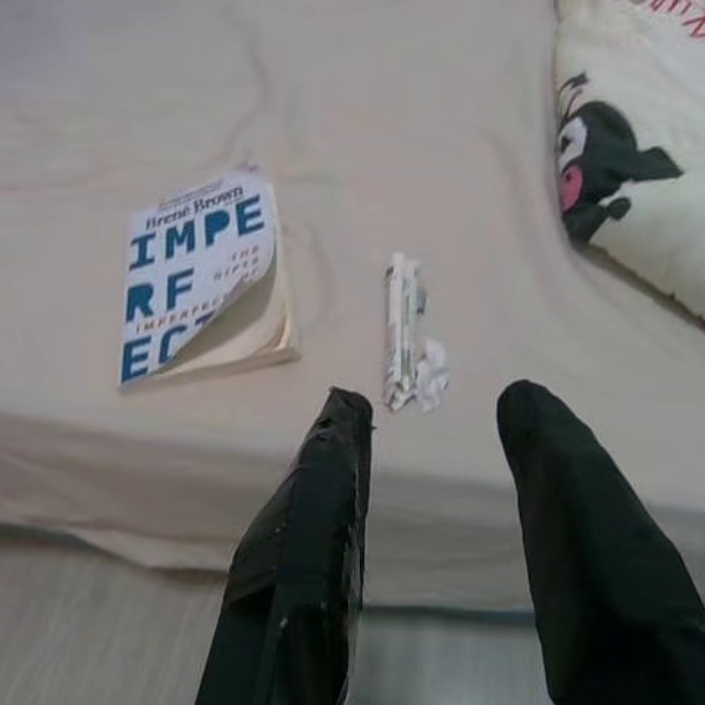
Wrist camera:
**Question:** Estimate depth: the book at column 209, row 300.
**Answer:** 48.9 cm

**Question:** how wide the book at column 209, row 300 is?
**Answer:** 14.3 cm

